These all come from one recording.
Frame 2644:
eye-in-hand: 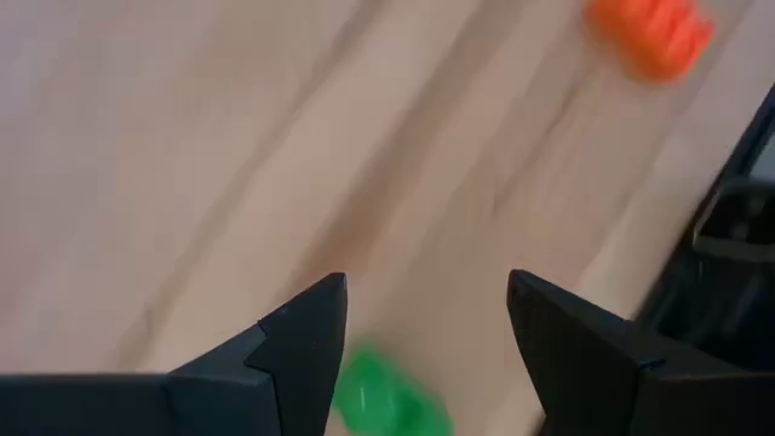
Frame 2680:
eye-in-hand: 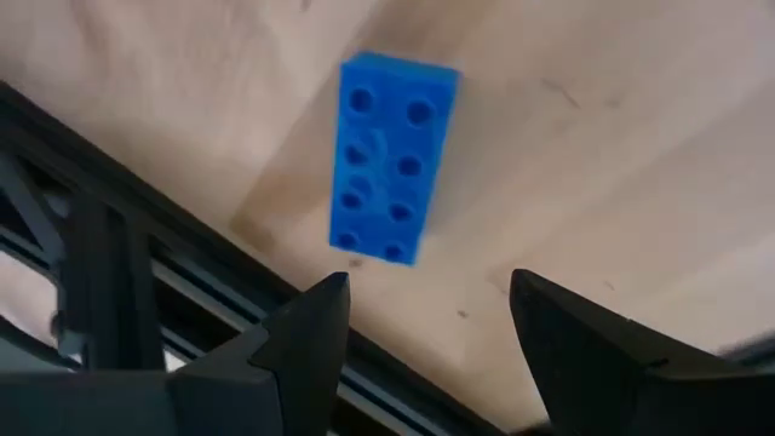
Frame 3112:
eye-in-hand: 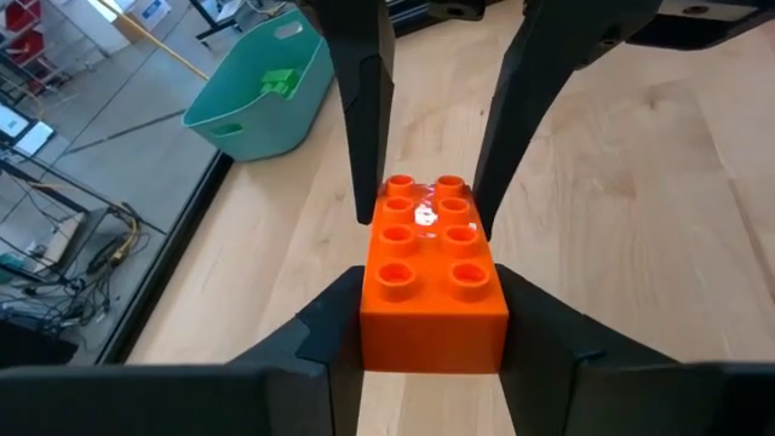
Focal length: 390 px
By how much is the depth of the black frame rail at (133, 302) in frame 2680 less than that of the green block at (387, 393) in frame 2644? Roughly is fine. 3 centimeters
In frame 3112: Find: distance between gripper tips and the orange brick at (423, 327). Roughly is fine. 3 centimeters
